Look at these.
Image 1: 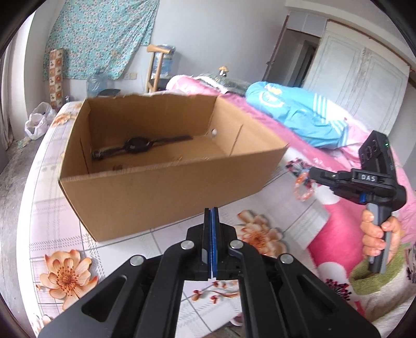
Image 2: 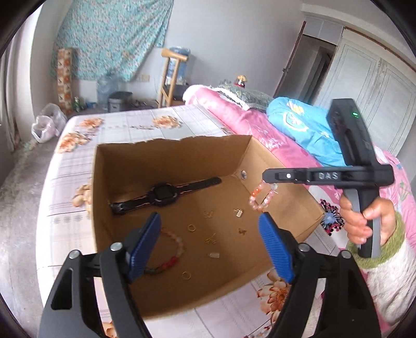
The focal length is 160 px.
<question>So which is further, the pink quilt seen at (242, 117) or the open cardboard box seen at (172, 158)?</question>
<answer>pink quilt</answer>
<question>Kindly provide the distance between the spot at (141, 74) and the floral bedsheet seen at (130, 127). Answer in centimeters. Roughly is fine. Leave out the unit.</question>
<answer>160</answer>
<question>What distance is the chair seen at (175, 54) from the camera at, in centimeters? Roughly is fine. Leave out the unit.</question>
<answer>74</answer>
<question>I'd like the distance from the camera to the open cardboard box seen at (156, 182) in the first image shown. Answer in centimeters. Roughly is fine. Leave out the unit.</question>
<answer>14</answer>
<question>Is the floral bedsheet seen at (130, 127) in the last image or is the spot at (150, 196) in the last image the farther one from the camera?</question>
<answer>floral bedsheet seen at (130, 127) in the last image</answer>
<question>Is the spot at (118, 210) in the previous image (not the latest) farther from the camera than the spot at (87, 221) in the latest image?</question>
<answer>no</answer>
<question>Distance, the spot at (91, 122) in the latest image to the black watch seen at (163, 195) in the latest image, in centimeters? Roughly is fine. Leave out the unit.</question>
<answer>40</answer>
